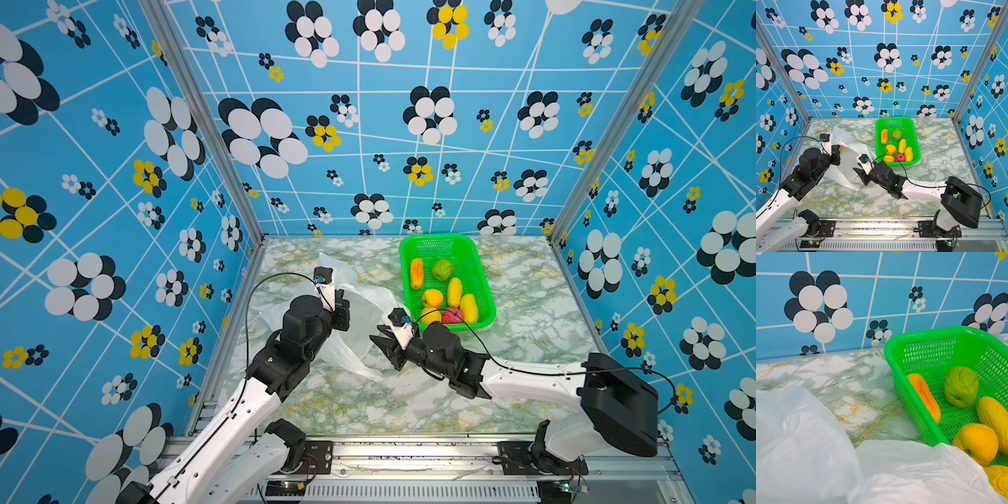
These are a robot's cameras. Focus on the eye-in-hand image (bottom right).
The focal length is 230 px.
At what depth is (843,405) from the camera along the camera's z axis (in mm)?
479

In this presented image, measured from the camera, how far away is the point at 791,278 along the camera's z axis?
47.9cm

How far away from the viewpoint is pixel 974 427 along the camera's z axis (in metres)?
0.400

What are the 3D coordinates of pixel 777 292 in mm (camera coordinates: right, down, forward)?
(-228, -174, 484)

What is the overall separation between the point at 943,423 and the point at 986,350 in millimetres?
193

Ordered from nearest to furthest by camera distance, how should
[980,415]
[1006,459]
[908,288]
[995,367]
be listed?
[1006,459]
[980,415]
[995,367]
[908,288]

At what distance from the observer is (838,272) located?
0.508 metres

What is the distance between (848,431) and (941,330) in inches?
11.47

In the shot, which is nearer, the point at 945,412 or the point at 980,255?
the point at 945,412

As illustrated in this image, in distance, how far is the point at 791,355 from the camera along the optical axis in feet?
1.927

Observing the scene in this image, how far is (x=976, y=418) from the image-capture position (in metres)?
0.502

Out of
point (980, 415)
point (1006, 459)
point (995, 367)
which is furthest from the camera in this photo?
point (995, 367)

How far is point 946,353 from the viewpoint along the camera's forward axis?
58.1cm

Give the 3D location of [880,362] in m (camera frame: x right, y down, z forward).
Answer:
(-0.006, -0.037, 0.595)

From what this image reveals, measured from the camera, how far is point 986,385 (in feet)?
1.847

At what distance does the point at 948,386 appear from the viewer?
484mm

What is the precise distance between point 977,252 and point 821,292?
0.383 m

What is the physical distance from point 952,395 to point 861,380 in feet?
0.640

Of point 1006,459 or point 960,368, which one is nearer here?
point 1006,459

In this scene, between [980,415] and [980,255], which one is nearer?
[980,415]

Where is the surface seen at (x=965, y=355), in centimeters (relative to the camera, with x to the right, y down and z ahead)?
(19.4, -4.8, 58.8)

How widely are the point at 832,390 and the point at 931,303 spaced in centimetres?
34.7

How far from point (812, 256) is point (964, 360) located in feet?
1.334
